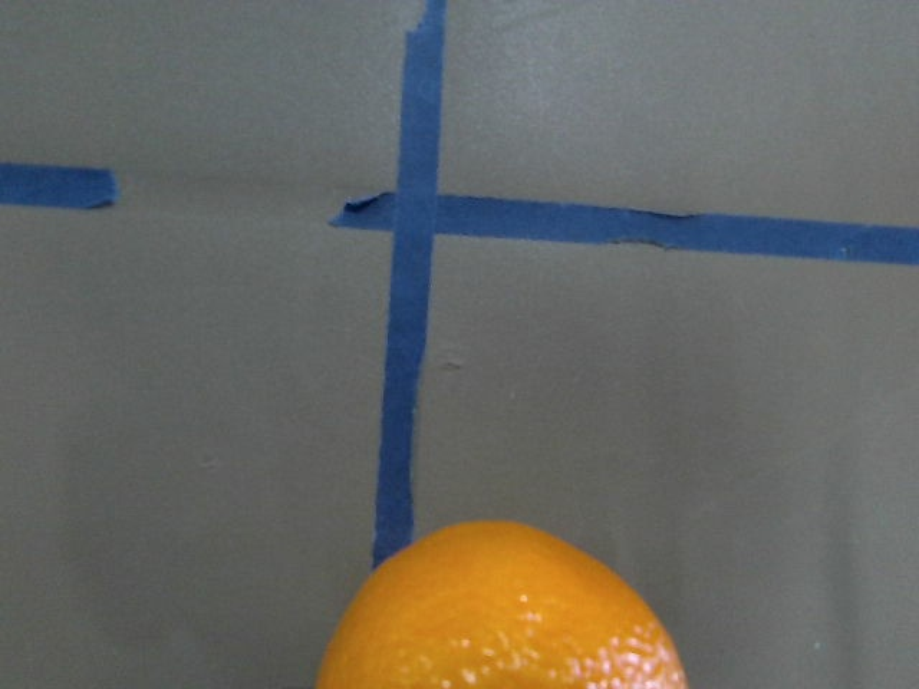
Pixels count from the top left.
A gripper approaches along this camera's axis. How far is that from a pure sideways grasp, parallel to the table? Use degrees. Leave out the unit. 86
